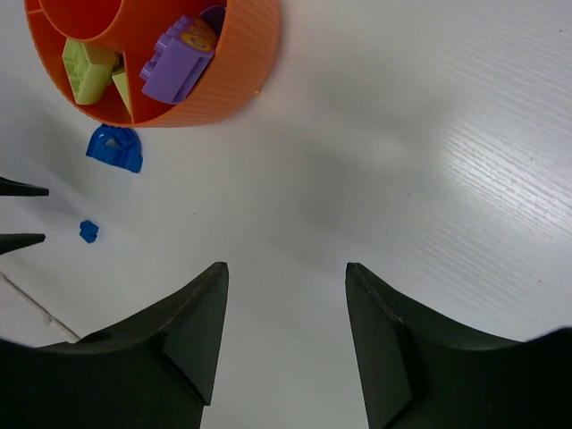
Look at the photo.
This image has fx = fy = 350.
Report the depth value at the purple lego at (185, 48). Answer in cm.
About 16.2 cm.
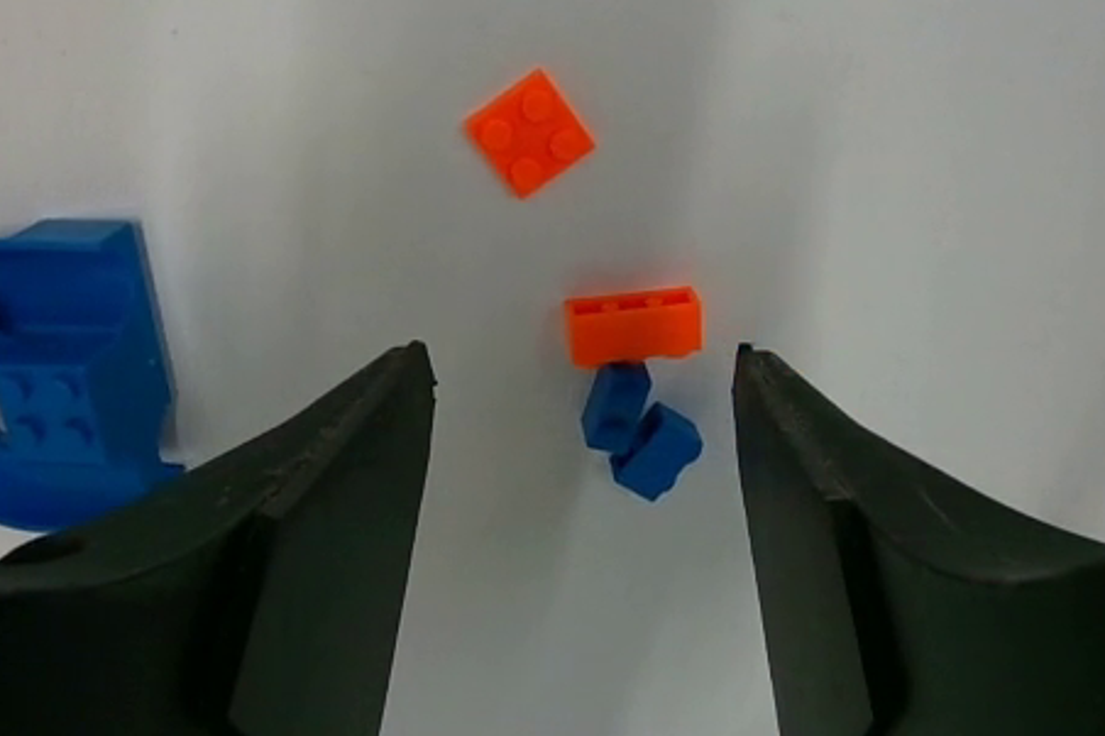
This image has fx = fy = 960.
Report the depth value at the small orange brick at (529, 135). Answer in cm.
About 15.9 cm.
